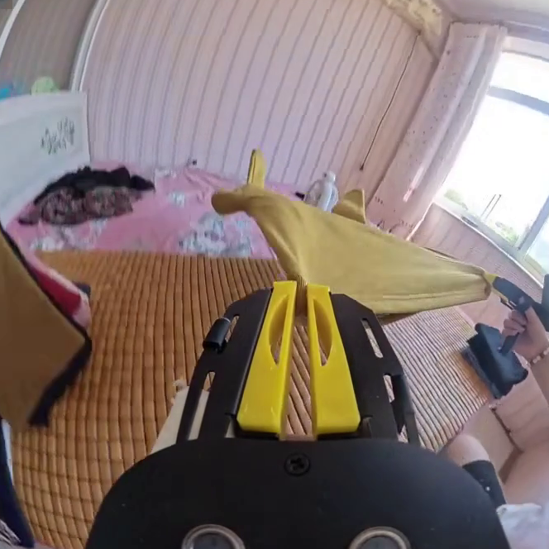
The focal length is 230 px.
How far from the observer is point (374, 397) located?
2.42 inches

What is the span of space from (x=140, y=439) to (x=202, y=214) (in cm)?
93.9

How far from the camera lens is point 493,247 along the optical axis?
1139 millimetres

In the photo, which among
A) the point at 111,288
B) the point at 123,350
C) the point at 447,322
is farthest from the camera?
the point at 447,322

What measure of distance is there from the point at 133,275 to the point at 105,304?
0.13m

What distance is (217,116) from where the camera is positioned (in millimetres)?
1426

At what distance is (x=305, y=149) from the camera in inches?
68.97

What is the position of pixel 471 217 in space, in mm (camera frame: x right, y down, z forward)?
(1524, -472, 1362)

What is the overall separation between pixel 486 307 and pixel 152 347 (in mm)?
1853

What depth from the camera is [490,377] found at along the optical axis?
1.873 feet

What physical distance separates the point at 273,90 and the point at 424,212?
1542 mm

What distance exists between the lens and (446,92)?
1.38 meters

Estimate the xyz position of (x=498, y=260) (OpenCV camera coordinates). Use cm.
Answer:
(150.9, -11.3, 109.6)

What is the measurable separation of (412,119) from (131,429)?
8.969ft

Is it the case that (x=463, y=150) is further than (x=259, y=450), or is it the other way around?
(x=463, y=150)

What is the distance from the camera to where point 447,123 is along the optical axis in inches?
55.72

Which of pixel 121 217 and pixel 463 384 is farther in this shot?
pixel 121 217

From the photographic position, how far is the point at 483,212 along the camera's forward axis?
1.29 metres

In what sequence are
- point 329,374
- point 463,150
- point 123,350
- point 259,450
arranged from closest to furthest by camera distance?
1. point 259,450
2. point 329,374
3. point 123,350
4. point 463,150

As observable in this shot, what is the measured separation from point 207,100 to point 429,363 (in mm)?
1939

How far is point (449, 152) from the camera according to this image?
142.3cm

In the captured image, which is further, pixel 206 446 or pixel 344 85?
pixel 344 85

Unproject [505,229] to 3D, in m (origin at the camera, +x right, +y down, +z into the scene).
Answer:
(1.670, -0.354, 1.133)
